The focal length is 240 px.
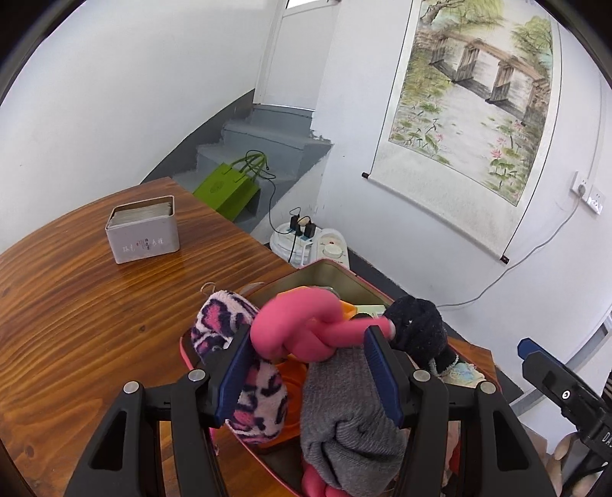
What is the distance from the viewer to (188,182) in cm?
143.1

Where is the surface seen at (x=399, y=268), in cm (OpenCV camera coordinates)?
(45.7, -0.1, 114.7)

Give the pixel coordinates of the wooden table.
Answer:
(77, 325)

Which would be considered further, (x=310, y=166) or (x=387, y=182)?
(x=310, y=166)

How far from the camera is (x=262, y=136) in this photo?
1.25 meters

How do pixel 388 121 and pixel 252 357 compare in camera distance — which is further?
pixel 388 121

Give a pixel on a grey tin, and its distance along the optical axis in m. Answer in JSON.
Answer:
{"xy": [144, 233], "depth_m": 0.260}

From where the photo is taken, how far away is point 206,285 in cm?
27.1

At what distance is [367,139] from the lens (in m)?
1.01

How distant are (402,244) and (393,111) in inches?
25.49

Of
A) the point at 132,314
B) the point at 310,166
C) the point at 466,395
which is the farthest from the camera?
the point at 310,166

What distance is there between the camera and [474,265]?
2.745 feet

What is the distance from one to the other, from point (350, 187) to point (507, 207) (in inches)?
31.45

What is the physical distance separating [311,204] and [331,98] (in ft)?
2.16

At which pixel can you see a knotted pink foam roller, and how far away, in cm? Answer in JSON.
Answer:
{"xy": [302, 329], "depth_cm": 10.9}

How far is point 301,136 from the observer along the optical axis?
123.9 centimetres

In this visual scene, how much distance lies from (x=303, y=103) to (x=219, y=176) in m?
0.76

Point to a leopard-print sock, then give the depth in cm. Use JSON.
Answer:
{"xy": [226, 317], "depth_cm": 11.7}

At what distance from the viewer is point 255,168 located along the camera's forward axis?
3.474 feet

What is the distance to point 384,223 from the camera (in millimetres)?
1125

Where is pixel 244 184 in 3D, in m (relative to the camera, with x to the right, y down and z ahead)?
(-0.288, -0.376, 0.976)

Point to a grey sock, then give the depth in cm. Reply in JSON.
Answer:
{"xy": [344, 401], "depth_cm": 9.4}

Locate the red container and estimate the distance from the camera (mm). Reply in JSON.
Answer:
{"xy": [329, 263], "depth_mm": 252}
